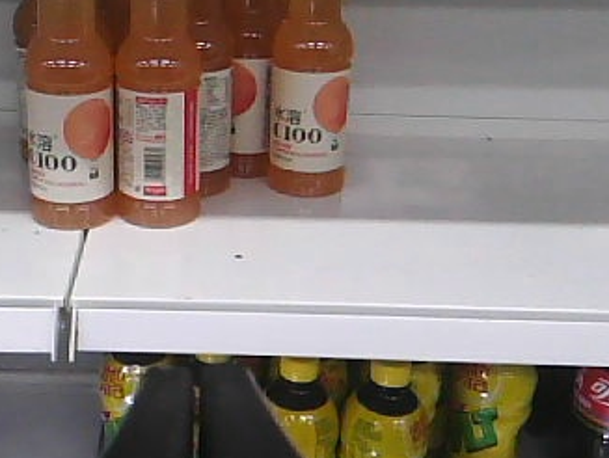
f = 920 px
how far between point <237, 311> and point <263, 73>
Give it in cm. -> Looks like 24.1 centimetres.
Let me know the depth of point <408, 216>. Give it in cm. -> It's roughly 73.7 centimetres from the lens.
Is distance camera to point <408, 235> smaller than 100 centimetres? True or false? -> true
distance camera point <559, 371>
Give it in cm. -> I'd estimate 89.7 centimetres.
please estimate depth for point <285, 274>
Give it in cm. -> Maybe 63.3 centimetres.
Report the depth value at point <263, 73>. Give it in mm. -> Its depth is about 748 millimetres.
